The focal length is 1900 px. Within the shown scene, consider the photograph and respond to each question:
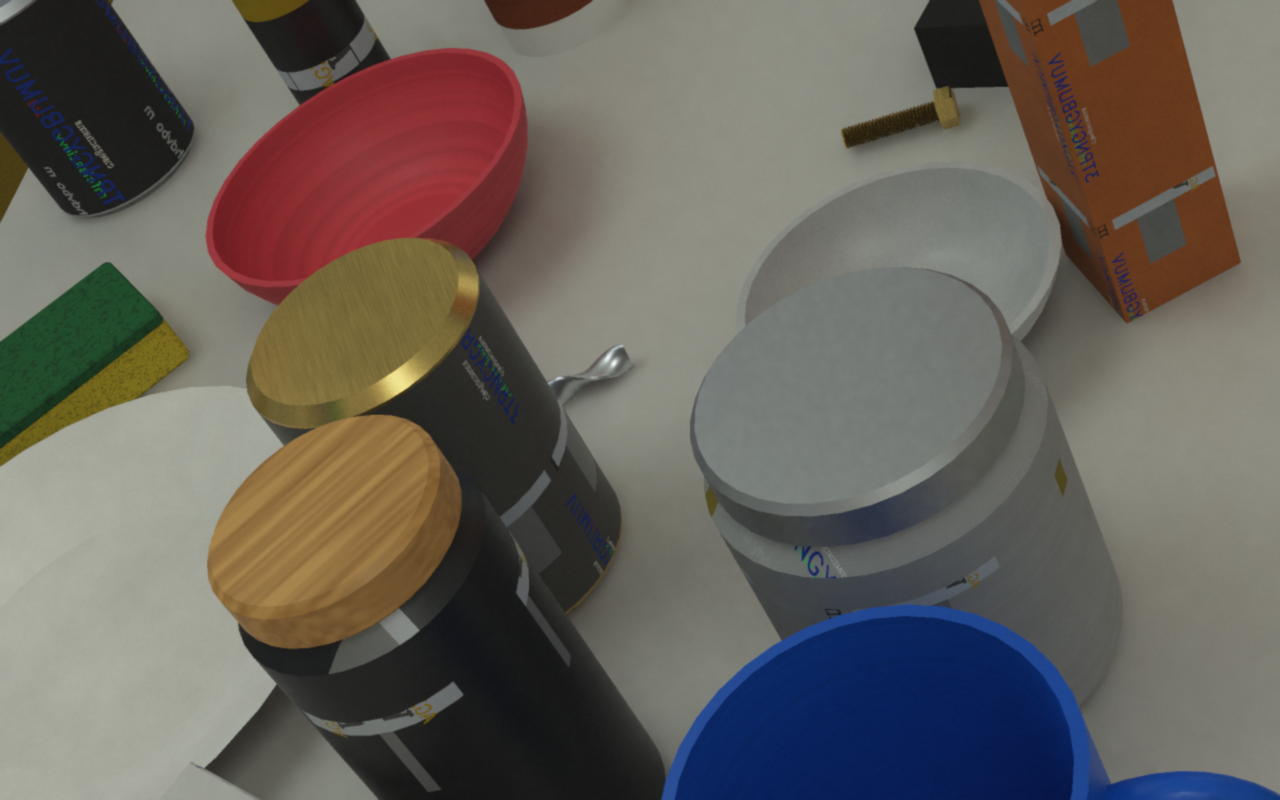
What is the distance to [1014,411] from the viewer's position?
1.413 feet

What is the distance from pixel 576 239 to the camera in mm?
714

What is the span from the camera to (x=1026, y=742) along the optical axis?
1.361ft

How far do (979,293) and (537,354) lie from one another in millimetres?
254

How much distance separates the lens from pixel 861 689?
41.7cm

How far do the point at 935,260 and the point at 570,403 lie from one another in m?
0.133

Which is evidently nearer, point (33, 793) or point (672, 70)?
point (33, 793)

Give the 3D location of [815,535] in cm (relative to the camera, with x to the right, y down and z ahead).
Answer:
(4.0, 3.1, 42.8)

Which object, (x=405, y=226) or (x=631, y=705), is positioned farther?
(x=405, y=226)

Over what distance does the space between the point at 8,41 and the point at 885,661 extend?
0.556m

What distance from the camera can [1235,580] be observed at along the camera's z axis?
491mm

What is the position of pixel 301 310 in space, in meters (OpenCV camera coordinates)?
(-0.098, -0.026, 0.549)

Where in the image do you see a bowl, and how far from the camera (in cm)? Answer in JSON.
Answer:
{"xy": [374, 169], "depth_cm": 78.2}

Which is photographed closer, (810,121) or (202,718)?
(202,718)

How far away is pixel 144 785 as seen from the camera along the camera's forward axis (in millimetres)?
582

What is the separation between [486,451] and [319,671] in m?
0.118

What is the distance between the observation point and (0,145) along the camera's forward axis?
3.147 meters

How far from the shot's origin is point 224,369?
29.49 inches
